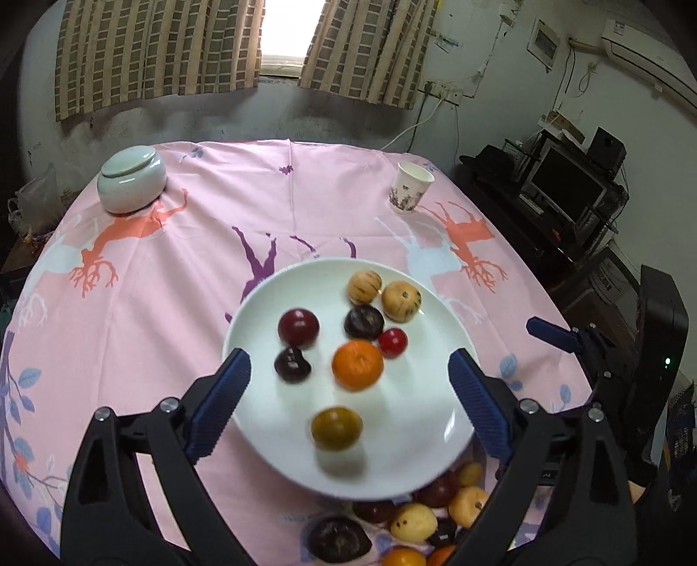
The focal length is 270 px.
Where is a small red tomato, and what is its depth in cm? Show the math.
Location: (393, 342)
Edges: (387, 329), (399, 355)
Size in pixels = √((399 - 387)² + (355 - 329)²) = 29 px
Real size ≈ 2.9 cm
Depth = focal length × real size / size in pixels = 270 × 2.9 / 29 = 27.0 cm
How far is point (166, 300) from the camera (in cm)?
25.1
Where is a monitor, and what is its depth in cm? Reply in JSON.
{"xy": [566, 183], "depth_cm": 101.2}
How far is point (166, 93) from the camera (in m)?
0.599
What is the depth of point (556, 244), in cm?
80.0
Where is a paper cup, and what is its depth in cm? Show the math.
Location: (410, 193)
Edges: (393, 181), (424, 194)
Size in pixels = √((424 - 393)² + (194 - 181)²) = 34 px
Real size ≈ 5.9 cm
Depth = focal length × real size / size in pixels = 270 × 5.9 / 34 = 46.9 cm
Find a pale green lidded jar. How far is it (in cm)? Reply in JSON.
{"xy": [132, 179], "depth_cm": 29.6}
